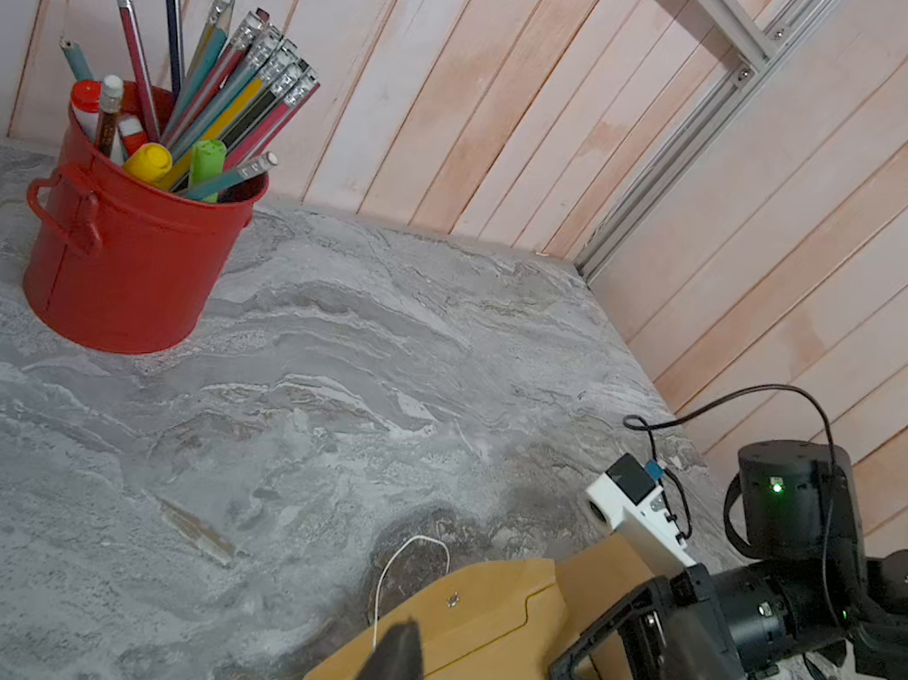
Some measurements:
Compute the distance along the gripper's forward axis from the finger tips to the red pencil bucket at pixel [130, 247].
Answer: The forward offset of the red pencil bucket from the gripper's fingertips along the approach axis is 22.0 centimetres.
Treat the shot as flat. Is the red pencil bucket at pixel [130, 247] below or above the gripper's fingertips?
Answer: In the shot, the red pencil bucket at pixel [130, 247] is above the gripper's fingertips.
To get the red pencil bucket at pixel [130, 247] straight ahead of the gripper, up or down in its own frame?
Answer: In the gripper's frame, pointing straight at the red pencil bucket at pixel [130, 247] requires the gripper to move down.
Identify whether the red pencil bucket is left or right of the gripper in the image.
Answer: From the hand's current position, the red pencil bucket is to the left.
